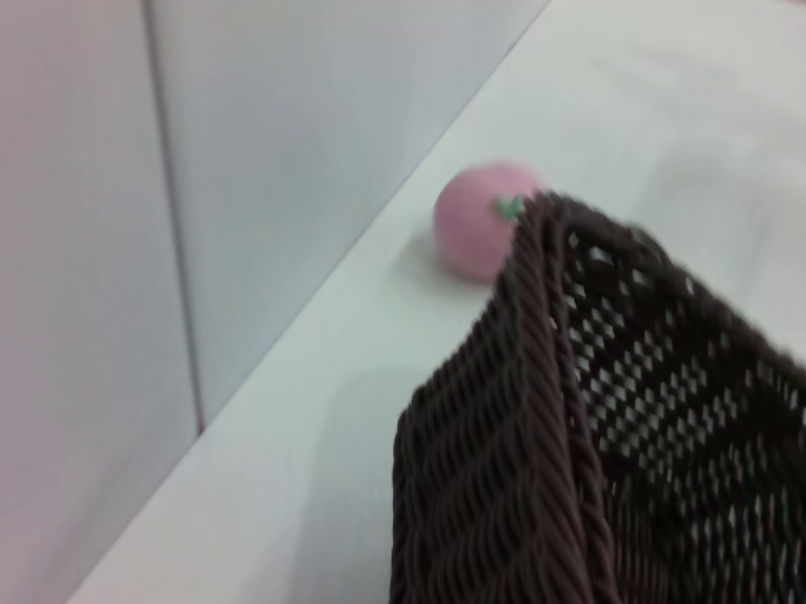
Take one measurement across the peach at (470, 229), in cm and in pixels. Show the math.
Real size ≈ 6.5 cm
Endpoints: (450, 268), (507, 162)
Size in pixels = √((507 - 450)² + (268 - 162)²) = 120 px
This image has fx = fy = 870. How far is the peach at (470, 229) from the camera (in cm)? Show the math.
Distance from the camera = focal length × real size / size in pixels = 870 × 6.5 / 120 = 47.1 cm
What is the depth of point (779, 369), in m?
0.336
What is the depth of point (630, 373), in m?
0.364
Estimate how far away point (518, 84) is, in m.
0.635
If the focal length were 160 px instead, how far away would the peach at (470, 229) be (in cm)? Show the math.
Distance from the camera = focal length × real size / size in pixels = 160 × 6.5 / 120 = 8.7 cm
